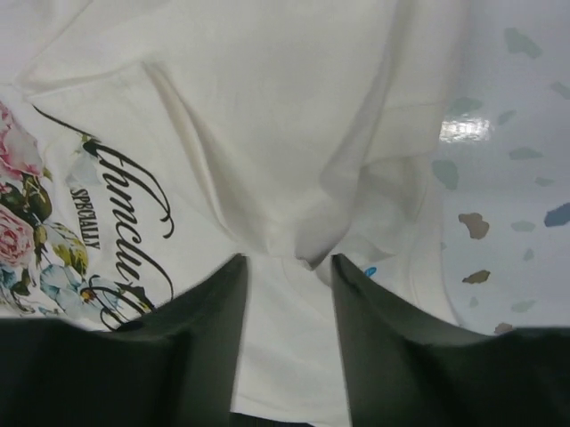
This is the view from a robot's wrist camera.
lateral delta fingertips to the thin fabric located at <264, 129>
left 0.5 in
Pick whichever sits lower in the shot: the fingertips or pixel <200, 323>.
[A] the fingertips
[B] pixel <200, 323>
B
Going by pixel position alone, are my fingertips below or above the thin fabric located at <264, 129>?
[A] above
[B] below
B
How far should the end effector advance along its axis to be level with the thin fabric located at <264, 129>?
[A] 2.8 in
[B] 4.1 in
A
